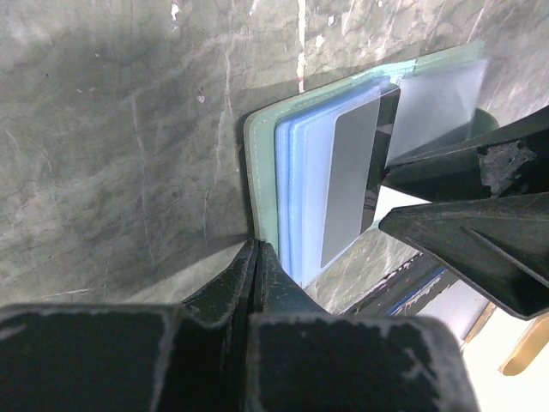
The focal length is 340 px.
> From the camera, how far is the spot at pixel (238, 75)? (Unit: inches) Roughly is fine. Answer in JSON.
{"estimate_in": 5}
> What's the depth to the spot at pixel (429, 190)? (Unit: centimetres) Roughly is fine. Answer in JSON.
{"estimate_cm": 19}
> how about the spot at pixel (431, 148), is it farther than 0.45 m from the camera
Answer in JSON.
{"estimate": false}
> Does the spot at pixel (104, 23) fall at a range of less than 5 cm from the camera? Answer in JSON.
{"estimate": false}
